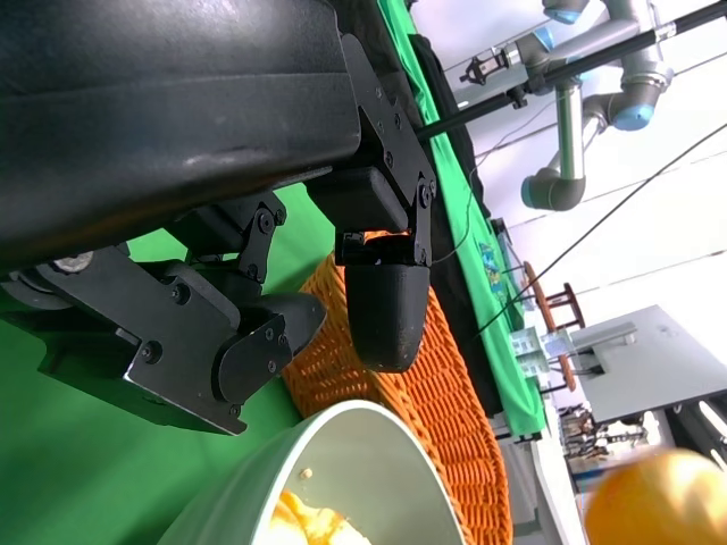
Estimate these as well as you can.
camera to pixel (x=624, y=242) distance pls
approx. 73.9 inches
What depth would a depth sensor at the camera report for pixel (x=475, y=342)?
approx. 36.0 inches
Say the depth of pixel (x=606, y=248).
approx. 74.9 inches
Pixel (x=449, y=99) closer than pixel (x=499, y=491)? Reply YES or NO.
NO
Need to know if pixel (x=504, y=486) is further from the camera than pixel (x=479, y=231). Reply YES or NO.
NO
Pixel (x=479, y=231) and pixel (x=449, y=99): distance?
approx. 16.2 inches
